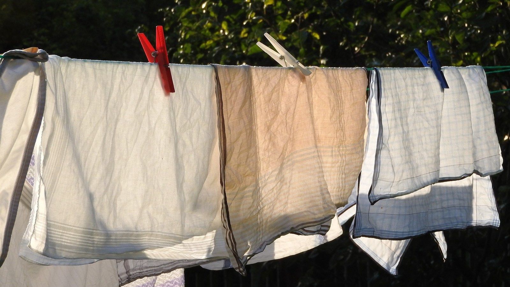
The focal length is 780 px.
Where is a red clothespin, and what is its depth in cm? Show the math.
Pixel: (158, 57)
Edges: (156, 26), (172, 92)
Apparent span = √((172 − 156)² + (92 − 26)²) = 68 px
Actual span ≈ 7.1 cm
Distance from the camera = focal length × actual span / apparent span = 780 × 7.1 / 68 = 81.4 cm
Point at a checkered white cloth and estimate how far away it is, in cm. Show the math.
Pixel: (426, 198)
Edges: (362, 171), (498, 220)
Apparent span = √((498 − 362)² + (220 − 171)²) = 145 px
Actual span ≈ 19.2 cm
Distance from the camera = focal length × actual span / apparent span = 780 × 19.2 / 145 = 103.3 cm
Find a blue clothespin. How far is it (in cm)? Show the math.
Pixel: (432, 63)
Edges: (427, 40), (447, 88)
Apparent span = √((447 − 427)² + (88 − 40)²) = 52 px
Actual span ≈ 6.7 cm
Distance from the camera = focal length × actual span / apparent span = 780 × 6.7 / 52 = 100.5 cm
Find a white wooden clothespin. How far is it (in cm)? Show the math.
Pixel: (282, 55)
Edges: (257, 42), (309, 74)
Apparent span = √((309 − 257)² + (74 − 42)²) = 61 px
Actual span ≈ 7.2 cm
Distance from the camera = focal length × actual span / apparent span = 780 × 7.2 / 61 = 92.1 cm
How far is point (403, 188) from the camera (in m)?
0.967
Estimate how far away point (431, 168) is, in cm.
99.2
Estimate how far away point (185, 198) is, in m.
0.841
